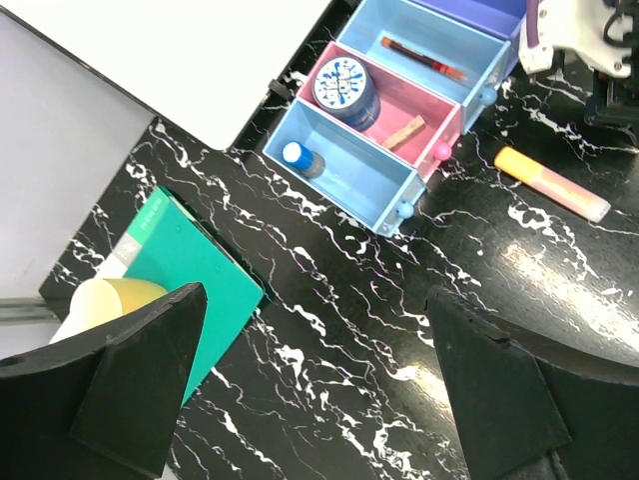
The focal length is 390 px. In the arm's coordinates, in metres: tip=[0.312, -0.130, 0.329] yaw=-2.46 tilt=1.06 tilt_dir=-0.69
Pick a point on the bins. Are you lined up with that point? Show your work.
Bins: pixel (359, 180)
Going straight down, the gripper lands at: (412, 302)
Error right in the picture ~ -0.058 m
Error up in the picture ~ 0.148 m
Picture right, in the arm's axes = (cos(yaw), sin(yaw)) = (cos(-2.46), sin(-2.46)) = (-0.777, -0.630)
Picture up, in the arm's axes = (-sin(yaw), cos(yaw)) = (0.630, -0.777)
Move = error right * picture right + error up * picture up = -0.058 * (-0.777, -0.630) + 0.148 * (0.630, -0.777) = (0.138, -0.078) m
Target = tip + move = (0.312, -0.130) + (0.138, -0.078) = (0.450, -0.208) m
Distance to move = sqrt(0.138**2 + (-0.078)**2) = 0.159 m
Lined up (within 0.02 m)? 0.159 >= 0.02, so no
